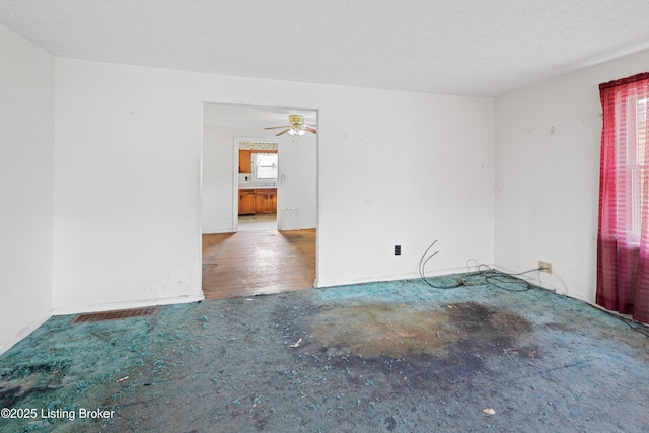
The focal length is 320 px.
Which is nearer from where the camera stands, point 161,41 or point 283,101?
point 161,41

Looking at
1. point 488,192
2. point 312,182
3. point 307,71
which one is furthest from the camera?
point 312,182

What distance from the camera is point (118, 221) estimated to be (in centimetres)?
291

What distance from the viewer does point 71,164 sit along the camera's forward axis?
2.77m

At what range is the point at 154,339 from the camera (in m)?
2.37

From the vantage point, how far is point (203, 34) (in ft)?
7.50

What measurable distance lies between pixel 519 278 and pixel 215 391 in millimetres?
3583

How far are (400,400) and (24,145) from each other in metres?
3.10

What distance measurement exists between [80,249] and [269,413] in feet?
7.76

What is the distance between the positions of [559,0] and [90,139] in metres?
3.62

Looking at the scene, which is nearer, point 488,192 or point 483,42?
point 483,42

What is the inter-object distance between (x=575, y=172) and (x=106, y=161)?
4481 mm

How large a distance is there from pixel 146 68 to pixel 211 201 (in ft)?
13.9

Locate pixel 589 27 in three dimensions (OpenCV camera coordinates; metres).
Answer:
(1.81, -1.28, 2.15)

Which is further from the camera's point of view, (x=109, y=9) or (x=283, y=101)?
(x=283, y=101)

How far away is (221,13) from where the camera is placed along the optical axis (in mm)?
1999

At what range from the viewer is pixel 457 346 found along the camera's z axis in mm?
2262

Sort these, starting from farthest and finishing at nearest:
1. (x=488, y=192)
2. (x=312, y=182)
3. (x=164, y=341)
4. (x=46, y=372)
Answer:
(x=312, y=182) → (x=488, y=192) → (x=164, y=341) → (x=46, y=372)

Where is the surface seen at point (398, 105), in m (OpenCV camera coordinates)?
(0.86, -1.30, 3.71)

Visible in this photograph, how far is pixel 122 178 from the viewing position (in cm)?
290

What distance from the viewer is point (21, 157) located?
90.9 inches

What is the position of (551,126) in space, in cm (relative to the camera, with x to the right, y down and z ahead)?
(241, -96, 336)

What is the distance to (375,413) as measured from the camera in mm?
1603
